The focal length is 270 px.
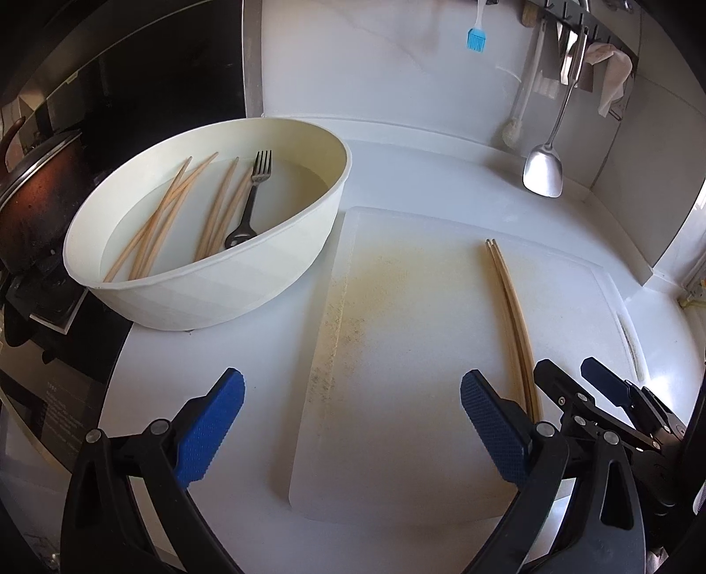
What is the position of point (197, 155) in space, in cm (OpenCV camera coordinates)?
(-21.3, -19.2, 29.0)

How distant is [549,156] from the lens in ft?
1.121

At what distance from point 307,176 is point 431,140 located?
0.922 ft

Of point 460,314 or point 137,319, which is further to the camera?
point 460,314

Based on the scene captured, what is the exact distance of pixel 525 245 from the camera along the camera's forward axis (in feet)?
0.888

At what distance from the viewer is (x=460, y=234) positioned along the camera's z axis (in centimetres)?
26.6

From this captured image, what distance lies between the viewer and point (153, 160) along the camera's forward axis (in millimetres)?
248

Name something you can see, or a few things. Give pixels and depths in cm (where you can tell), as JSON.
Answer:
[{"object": "black fork", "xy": [247, 207], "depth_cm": 23.7}, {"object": "blue silicone brush", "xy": [475, 37]}, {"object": "dark lidded pot", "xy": [31, 198]}, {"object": "board", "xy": [419, 331], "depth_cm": 18.8}, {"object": "cream oval bowl", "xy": [220, 291], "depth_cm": 14.6}]

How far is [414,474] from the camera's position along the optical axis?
0.421ft

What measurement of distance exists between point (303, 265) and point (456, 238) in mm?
160

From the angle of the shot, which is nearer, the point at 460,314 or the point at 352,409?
the point at 352,409

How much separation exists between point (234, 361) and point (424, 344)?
0.134 m

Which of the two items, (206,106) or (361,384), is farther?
(206,106)

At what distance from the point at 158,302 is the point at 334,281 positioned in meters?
0.130

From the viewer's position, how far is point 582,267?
10.40 inches

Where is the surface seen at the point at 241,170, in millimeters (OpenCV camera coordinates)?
(-139, -156, 293)

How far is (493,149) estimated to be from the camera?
1.365 ft

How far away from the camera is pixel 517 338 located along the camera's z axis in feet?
0.614
